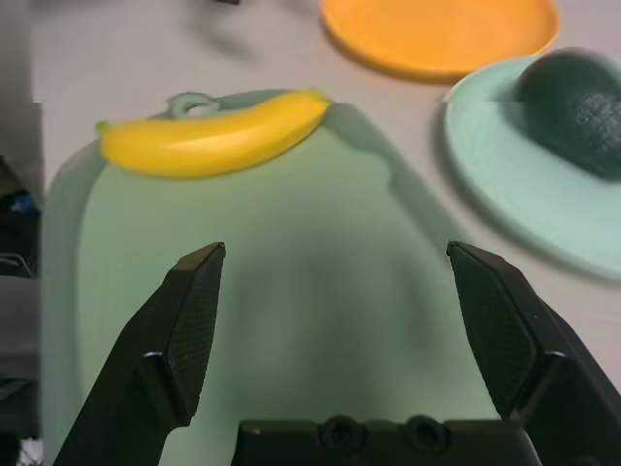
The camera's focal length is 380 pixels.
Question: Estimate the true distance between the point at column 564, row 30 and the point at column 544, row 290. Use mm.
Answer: approx 261 millimeters

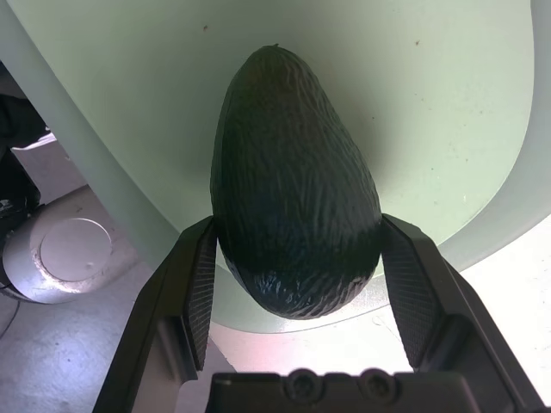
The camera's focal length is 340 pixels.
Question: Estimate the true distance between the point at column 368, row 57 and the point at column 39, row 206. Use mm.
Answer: approx 327 millimeters

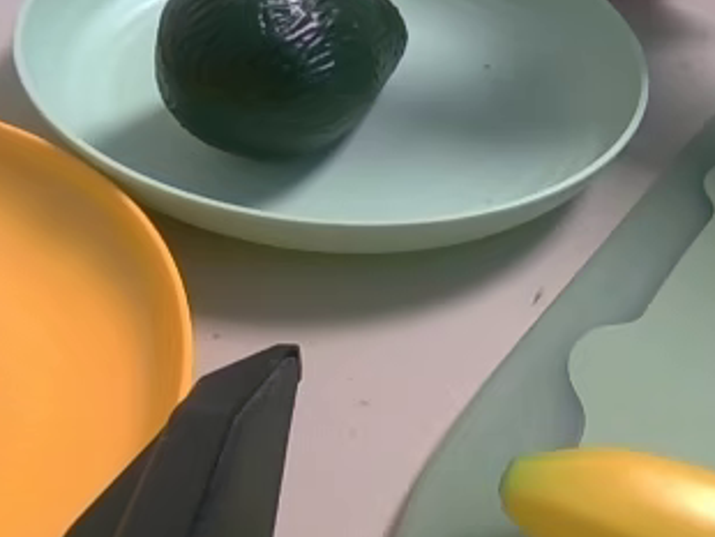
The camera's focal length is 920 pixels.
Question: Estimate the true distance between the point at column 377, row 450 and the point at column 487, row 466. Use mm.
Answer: approx 26 millimeters

